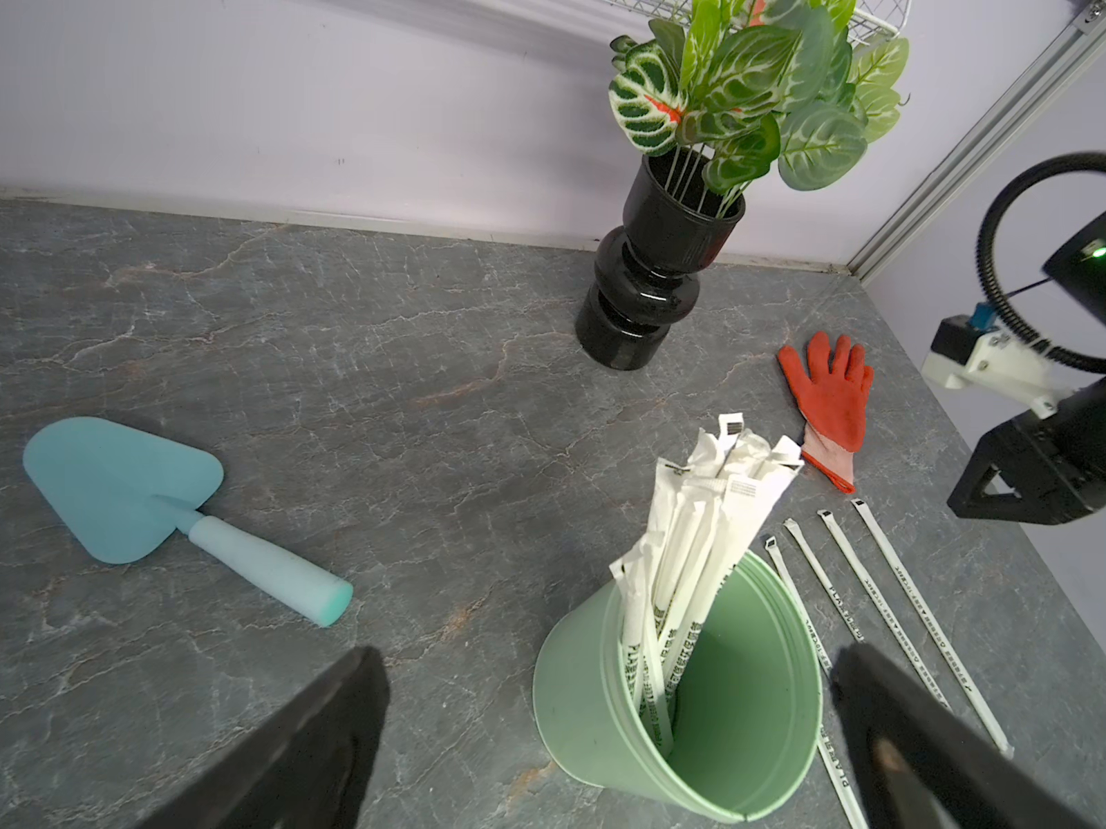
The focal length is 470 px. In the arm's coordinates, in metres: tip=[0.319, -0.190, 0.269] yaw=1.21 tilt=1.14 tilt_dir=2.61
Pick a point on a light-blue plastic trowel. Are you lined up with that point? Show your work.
Light-blue plastic trowel: pixel (122, 488)
Where the gripper would land if it went straight down: (457, 743)
Offset right in the image ≈ -0.223 m
Offset up in the image ≈ 0.119 m
Image right, in the arm's axes = (cos(yaw), sin(yaw)) = (cos(1.21), sin(1.21)) = (0.353, 0.936)
Image up, in the arm's axes = (-sin(yaw), cos(yaw)) = (-0.936, 0.353)
Move = offset right * image right + offset up * image up = -0.223 * (0.353, 0.936) + 0.119 * (-0.936, 0.353) = (-0.190, -0.167) m
Target = tip + move = (0.319, -0.190) + (-0.190, -0.167) = (0.129, -0.357) m
Distance to move = sqrt((-0.190)^2 + (-0.167)^2) = 0.253 m
Lined up (within 0.02 m)? 0.253 >= 0.02, so no
